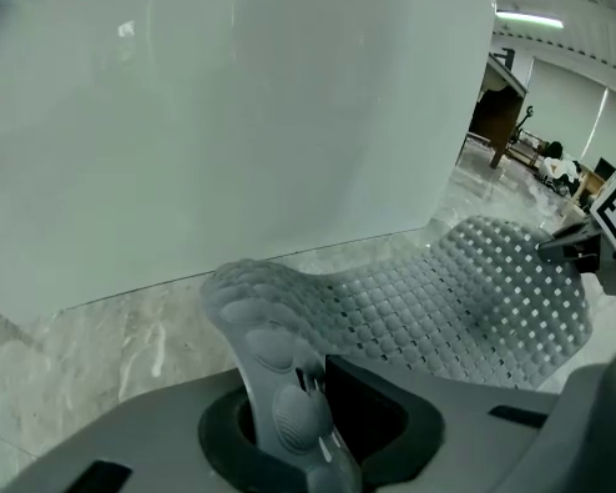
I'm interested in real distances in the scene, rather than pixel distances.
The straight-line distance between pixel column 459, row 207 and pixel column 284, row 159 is 635 millimeters.
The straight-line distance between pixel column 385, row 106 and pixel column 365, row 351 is 357 millimeters.
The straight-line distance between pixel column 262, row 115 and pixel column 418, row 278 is 368 millimeters.
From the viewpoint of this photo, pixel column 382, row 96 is 221 millimeters away.
